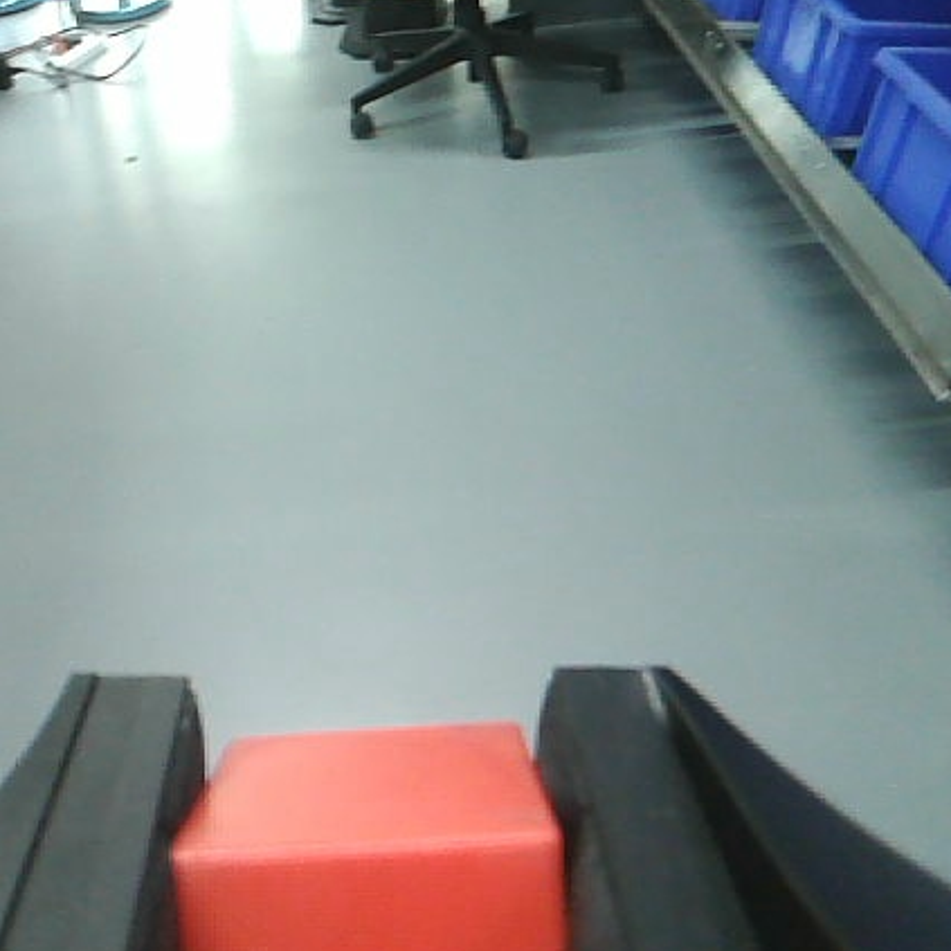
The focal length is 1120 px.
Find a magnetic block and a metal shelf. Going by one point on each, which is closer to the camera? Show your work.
Magnetic block: at (374, 886), depth ≈ 10.0 cm
Metal shelf: at (830, 210), depth ≈ 150.9 cm
Comparison: 10.0 < 150.9
Closer: magnetic block
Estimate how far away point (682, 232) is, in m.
2.063
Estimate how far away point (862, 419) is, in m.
1.632
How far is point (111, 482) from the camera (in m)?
1.695
